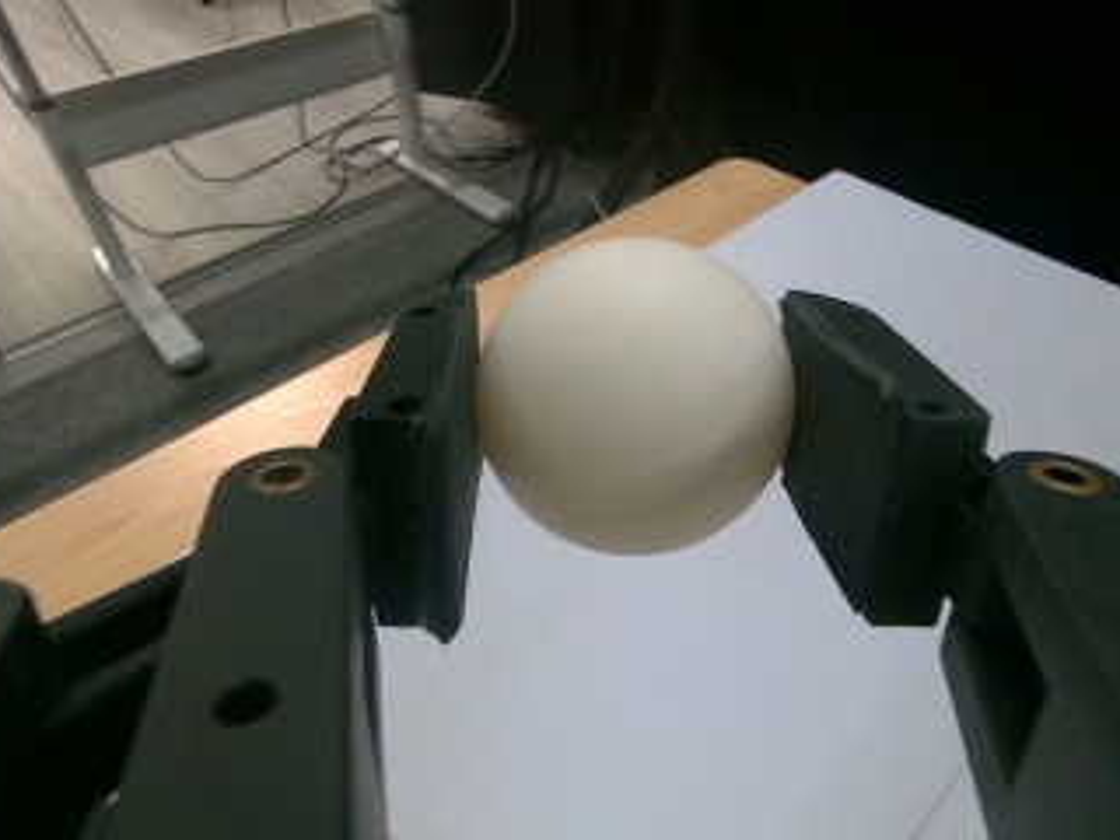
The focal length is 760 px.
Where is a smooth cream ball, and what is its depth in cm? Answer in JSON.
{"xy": [635, 397], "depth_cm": 10.1}
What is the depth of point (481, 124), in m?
2.312
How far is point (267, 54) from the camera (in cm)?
164.7
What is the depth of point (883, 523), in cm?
8.5
